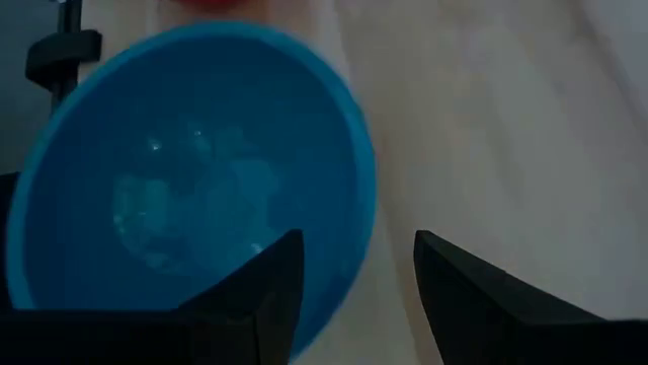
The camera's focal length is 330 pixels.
Gripper pointing at the blue bowl at (204, 153) with under 4 centimeters of offset from its axis? (Y/N)
N
Tell me how much farther the gripper must advance to line up with the blue bowl at (204, 153). Use cm. Reply in plain English.
Estimated 8.2 centimeters.
